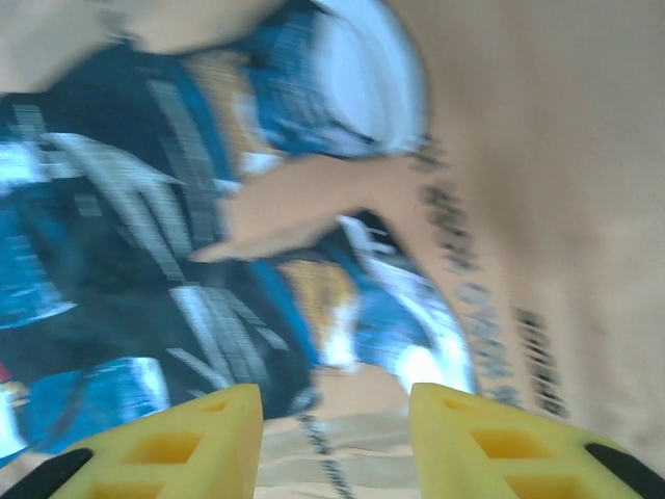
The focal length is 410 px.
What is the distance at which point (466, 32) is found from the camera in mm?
103

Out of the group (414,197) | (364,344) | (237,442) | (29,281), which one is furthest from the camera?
(29,281)

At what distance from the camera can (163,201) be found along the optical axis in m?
0.15

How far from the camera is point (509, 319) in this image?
126 millimetres

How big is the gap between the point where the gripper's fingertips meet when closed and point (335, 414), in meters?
0.07

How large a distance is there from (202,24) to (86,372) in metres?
0.17

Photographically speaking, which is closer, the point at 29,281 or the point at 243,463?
the point at 243,463

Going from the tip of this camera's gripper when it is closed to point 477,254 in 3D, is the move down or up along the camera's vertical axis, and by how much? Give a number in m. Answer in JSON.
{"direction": "up", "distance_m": 0.034}

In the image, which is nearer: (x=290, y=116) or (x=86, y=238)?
(x=290, y=116)

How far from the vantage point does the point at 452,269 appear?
0.13 metres

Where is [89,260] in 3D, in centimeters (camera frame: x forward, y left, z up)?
(16.8, 9.9, -0.4)

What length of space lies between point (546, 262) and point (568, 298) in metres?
0.01

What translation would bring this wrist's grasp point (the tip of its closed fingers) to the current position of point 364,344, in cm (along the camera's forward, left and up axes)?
(5.2, -1.1, 0.2)

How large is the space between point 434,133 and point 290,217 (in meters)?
0.05

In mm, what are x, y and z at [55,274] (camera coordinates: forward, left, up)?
(177, 119, -11)

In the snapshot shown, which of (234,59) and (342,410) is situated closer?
(234,59)

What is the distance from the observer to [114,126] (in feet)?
0.47

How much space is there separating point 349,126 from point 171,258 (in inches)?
3.34

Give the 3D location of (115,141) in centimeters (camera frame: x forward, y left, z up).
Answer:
(14.4, 7.5, 3.9)

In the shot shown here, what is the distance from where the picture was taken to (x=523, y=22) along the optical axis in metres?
0.10

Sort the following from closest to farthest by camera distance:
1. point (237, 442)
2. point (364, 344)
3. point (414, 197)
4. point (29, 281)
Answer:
1. point (237, 442)
2. point (414, 197)
3. point (364, 344)
4. point (29, 281)

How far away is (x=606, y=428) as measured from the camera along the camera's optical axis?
0.426 ft

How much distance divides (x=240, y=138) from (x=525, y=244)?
92 mm

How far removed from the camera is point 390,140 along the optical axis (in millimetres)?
117

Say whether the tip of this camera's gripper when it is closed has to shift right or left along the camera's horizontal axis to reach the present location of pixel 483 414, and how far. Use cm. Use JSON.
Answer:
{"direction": "right", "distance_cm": 2.6}

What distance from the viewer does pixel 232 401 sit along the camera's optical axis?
0.262 ft

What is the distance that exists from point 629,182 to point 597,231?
0.01 m
